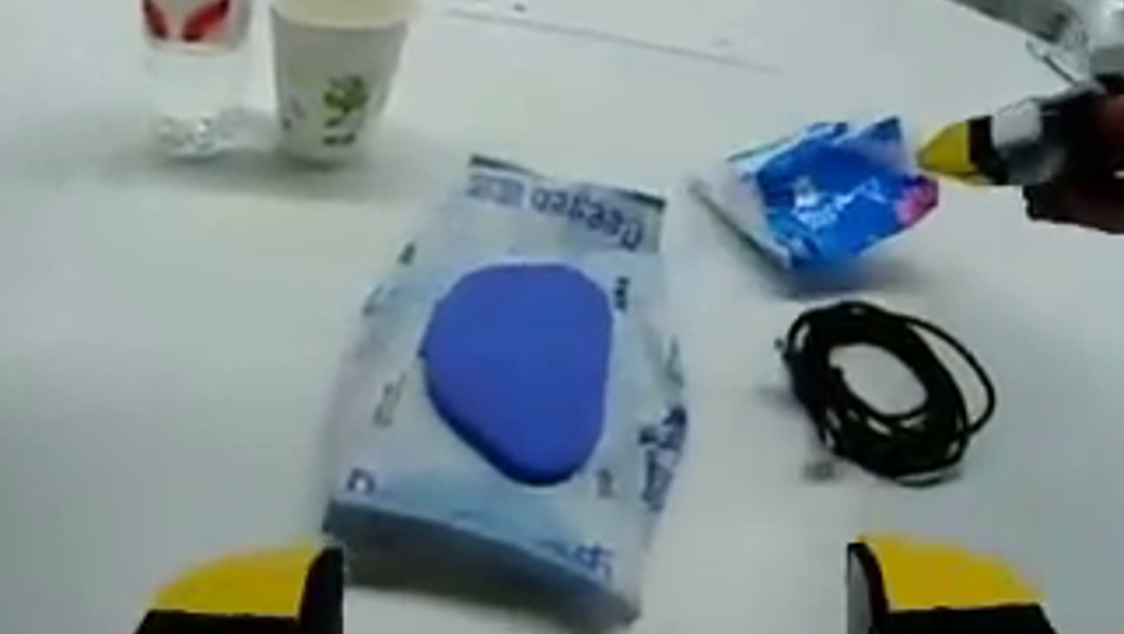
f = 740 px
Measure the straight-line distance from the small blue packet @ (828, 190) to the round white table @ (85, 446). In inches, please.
About 15.3 inches
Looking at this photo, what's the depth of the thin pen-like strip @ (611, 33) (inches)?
About 23.5 inches
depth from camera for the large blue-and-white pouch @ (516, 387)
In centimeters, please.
About 26.6 centimeters
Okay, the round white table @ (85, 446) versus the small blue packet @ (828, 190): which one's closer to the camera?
The round white table
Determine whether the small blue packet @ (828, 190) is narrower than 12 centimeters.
Yes
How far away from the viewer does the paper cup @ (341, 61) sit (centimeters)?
About 31.2 centimeters
